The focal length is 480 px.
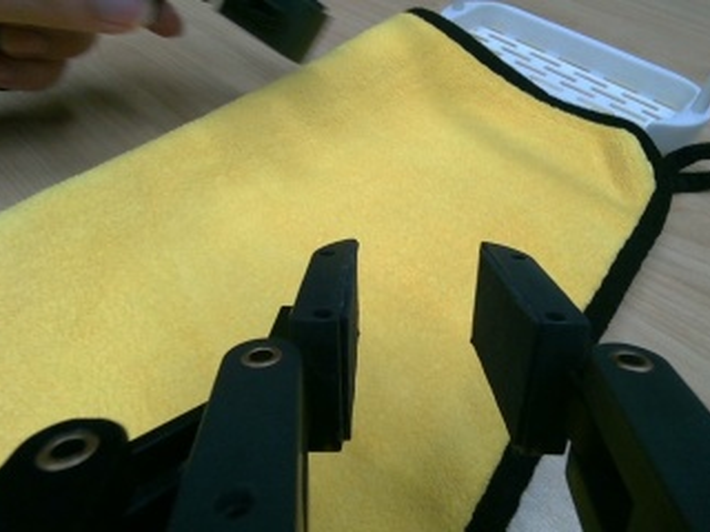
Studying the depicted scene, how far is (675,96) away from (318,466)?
0.276m

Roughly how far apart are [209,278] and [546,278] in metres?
0.129

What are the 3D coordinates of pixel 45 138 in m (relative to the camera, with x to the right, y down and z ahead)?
(-0.153, -0.063, 0.246)

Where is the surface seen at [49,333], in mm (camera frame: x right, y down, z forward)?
(-101, 22, 164)

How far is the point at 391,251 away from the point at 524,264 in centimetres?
10.2

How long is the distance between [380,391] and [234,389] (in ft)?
0.312

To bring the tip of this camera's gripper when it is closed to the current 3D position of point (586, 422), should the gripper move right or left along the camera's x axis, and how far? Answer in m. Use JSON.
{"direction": "right", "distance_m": 0.020}

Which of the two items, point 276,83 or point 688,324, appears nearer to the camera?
point 688,324

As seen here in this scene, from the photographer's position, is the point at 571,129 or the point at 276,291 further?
the point at 571,129

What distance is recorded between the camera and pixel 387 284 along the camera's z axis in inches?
7.16

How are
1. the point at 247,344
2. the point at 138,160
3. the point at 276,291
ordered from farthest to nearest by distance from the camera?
the point at 138,160
the point at 276,291
the point at 247,344

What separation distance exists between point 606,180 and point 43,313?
0.238m

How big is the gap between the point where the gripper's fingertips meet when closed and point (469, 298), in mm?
73

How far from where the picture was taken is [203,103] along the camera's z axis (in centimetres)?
27.1

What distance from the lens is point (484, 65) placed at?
25.8 cm

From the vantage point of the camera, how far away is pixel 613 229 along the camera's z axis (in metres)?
0.200

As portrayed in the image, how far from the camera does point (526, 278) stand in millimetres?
87

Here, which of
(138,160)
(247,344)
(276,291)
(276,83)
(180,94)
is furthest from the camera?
(180,94)

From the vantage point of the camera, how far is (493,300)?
91mm

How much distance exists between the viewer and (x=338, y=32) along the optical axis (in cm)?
33.4

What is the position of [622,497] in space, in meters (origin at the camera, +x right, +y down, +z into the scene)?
(0.035, 0.030, 0.061)

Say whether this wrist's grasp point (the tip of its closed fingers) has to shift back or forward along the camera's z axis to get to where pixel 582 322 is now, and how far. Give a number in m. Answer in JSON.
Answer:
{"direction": "back", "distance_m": 0.040}

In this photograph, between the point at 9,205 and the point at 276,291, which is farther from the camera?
the point at 9,205

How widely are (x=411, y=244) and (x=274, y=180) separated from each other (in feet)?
0.221

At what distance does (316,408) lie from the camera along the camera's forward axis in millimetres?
78

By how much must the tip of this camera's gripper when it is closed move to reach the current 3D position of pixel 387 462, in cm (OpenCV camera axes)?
(-0.5, 5.1, 2.8)

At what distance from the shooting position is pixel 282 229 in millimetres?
197
